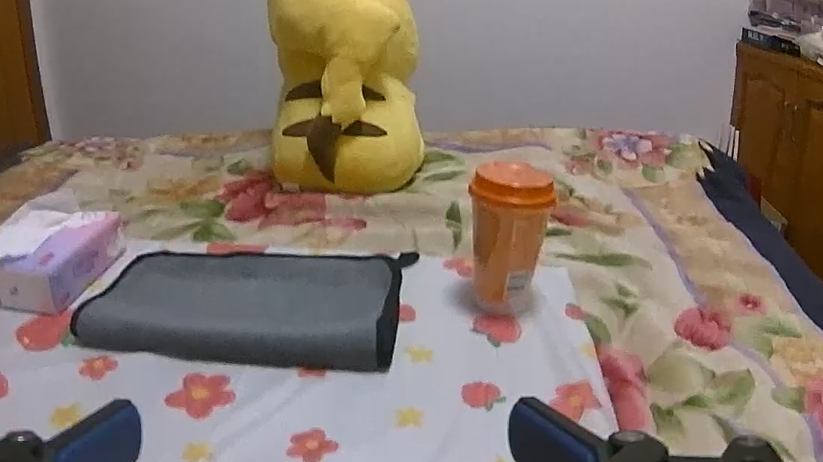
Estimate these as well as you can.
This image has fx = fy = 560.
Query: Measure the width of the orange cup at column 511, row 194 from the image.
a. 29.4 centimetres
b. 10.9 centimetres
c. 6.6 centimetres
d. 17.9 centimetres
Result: c
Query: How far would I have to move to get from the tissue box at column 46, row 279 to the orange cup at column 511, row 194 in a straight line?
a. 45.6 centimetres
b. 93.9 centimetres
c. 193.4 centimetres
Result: a
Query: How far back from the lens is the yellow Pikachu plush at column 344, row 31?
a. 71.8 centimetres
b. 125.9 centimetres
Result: a
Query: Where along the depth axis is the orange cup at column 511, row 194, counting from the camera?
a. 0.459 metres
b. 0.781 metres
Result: a
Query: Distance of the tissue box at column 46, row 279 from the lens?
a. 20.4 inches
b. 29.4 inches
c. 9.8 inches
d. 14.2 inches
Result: a
